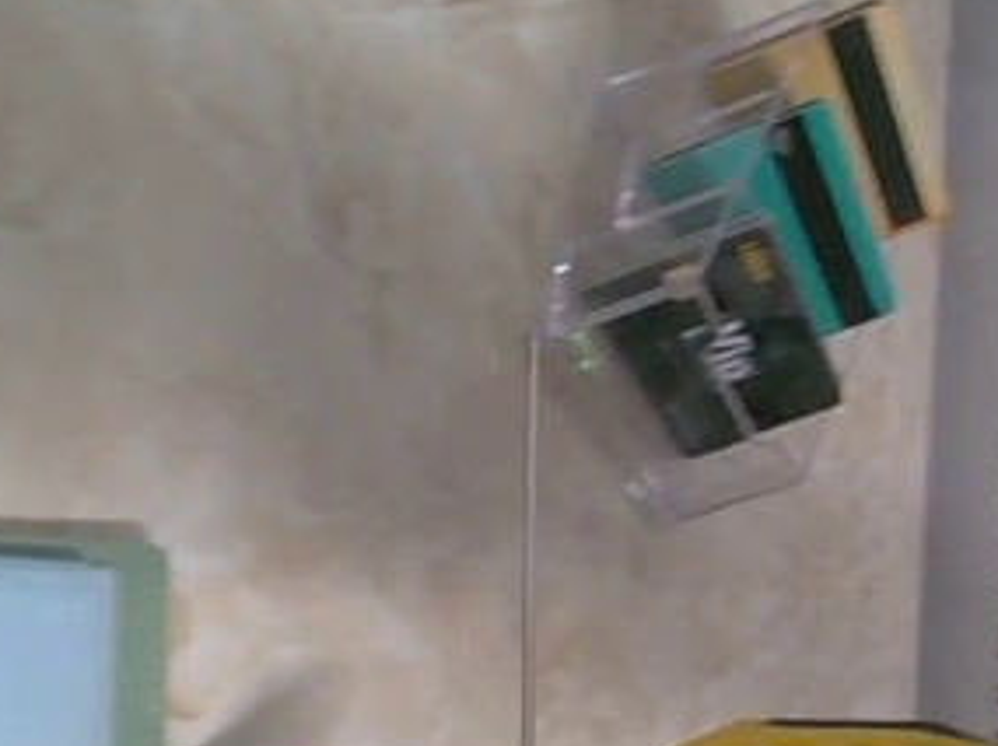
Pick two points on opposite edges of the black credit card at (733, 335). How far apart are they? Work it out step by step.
True size ~ 5.3 cm
Endpoints: (634, 381), (800, 306)
Apparent size = sqrt((800 - 634)**2 + (381 - 306)**2) = 182 px
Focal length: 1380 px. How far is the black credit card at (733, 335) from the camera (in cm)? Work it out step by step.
Depth = focal length * true size / apparent size = 1380 * 5.3 / 182 = 40.2 cm
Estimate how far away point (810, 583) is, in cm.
59.1
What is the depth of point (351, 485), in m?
0.306
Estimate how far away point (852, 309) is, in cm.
43.1
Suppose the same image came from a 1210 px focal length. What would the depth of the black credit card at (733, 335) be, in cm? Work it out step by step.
Depth = focal length * true size / apparent size = 1210 * 5.3 / 182 = 35.2 cm
